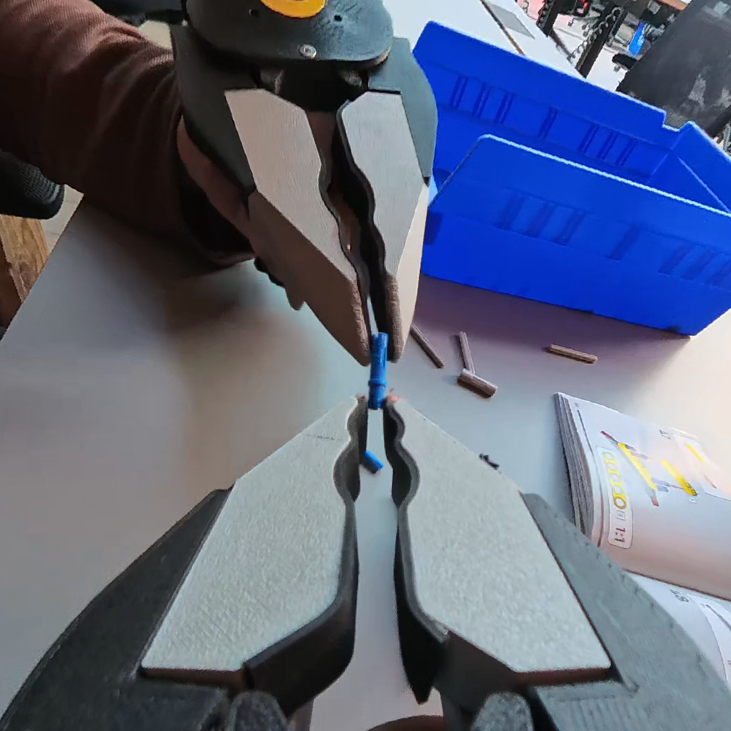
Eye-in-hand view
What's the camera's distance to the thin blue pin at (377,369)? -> 0.150 m from the camera.
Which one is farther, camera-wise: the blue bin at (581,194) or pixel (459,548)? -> The blue bin at (581,194) is the farther one.
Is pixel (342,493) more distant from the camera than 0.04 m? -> yes
